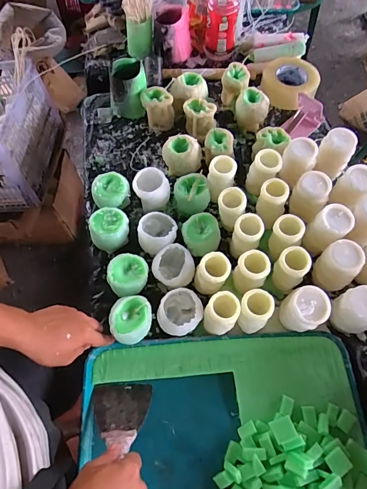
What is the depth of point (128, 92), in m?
0.796
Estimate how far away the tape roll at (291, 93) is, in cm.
88.5
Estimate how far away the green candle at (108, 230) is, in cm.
68.4
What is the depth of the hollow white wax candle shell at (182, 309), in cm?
60.6
